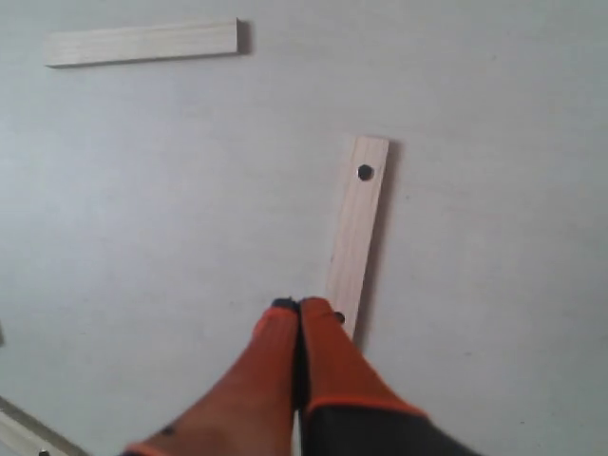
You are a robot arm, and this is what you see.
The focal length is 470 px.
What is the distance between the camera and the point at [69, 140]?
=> 26 cm.
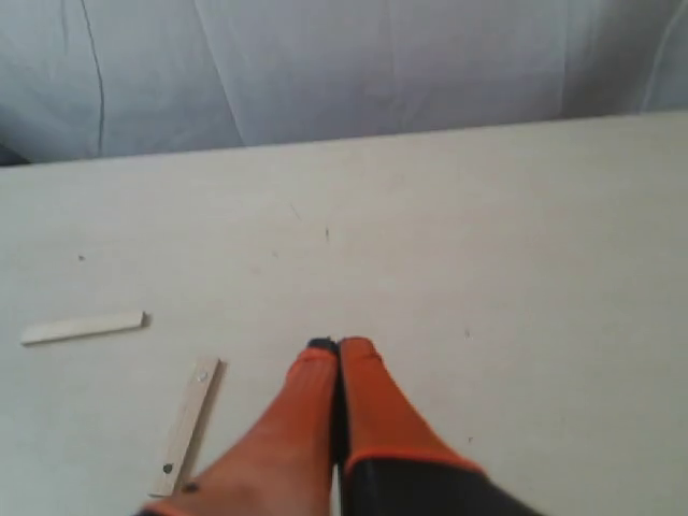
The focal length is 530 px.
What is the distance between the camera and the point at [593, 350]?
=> 41 cm.
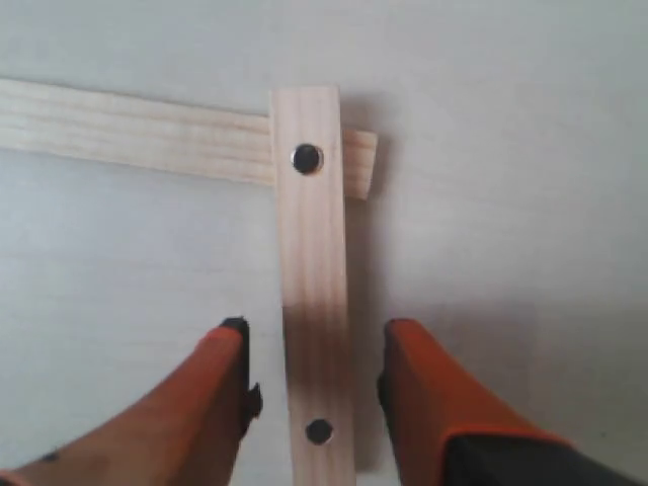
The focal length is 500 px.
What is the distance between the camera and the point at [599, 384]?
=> 15 cm.
